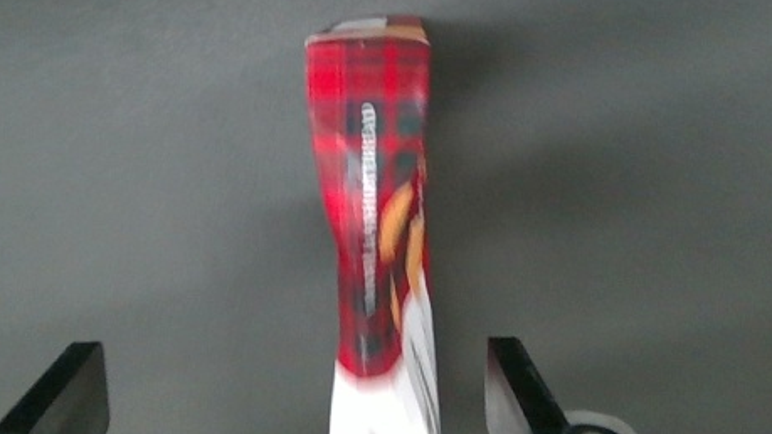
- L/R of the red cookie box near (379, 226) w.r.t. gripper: right
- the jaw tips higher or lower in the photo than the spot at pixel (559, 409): higher
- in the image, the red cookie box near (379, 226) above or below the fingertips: above
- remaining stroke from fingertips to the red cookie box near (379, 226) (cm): 6.2
